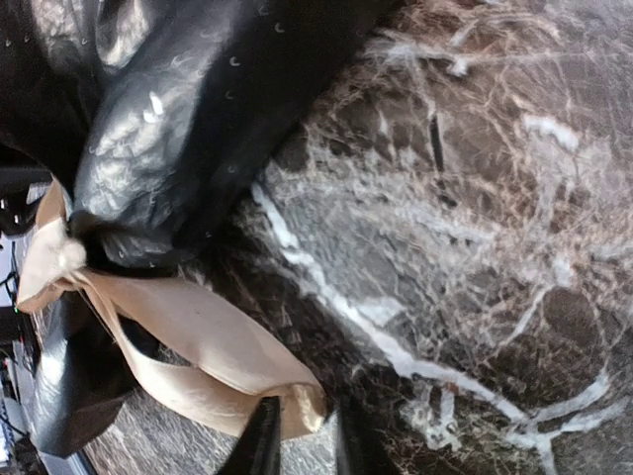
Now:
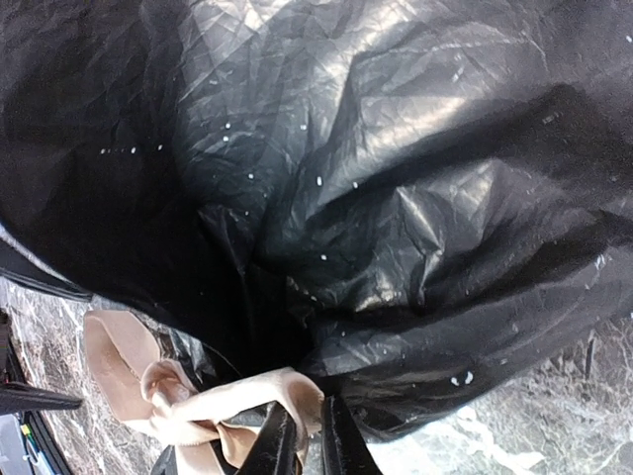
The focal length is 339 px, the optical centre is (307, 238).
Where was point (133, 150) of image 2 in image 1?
[6, 44]
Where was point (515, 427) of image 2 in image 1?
[349, 254]
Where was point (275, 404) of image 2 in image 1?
moved
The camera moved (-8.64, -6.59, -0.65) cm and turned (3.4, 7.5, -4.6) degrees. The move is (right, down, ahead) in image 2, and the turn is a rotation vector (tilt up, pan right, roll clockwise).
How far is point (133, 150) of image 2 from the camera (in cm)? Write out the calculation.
In image 1: (6, 44)
Lens distortion: too large to triangulate
Depth ≈ 8.3 cm
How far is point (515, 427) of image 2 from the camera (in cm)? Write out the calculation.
In image 1: (349, 254)
Lens distortion: too large to triangulate
Depth ≈ 10.5 cm
